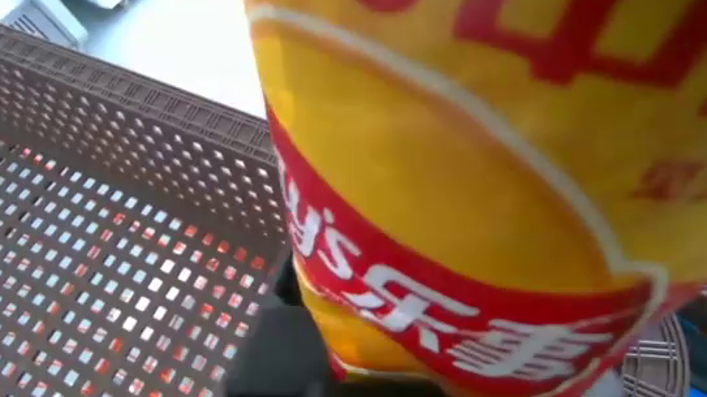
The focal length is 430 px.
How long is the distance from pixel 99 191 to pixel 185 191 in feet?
0.24

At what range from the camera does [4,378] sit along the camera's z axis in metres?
0.23

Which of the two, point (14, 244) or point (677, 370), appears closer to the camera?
point (677, 370)

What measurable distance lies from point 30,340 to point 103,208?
0.260 ft

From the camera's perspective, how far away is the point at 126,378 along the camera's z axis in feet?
0.71

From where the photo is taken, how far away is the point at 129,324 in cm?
22.7

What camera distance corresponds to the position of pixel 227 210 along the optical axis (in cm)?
22.4

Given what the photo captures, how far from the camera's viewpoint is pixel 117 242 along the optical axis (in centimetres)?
24.8

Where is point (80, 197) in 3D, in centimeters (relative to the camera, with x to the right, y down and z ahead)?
(-16.8, -0.1, 26.4)

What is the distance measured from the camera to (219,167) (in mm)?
196

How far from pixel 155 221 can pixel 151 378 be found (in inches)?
3.36

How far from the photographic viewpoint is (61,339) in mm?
229

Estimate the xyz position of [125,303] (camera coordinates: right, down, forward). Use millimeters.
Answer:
(-124, 57, 232)

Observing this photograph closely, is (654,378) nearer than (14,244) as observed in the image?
Yes

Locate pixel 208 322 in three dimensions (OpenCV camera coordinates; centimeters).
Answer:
(-7.5, 6.4, 22.2)

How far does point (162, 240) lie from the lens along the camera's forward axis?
0.800 feet

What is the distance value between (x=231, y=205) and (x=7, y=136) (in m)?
0.19

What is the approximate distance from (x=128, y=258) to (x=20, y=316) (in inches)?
2.59

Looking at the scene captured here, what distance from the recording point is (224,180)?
203mm

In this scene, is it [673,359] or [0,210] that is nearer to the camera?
[673,359]

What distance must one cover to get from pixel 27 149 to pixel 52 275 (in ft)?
0.32
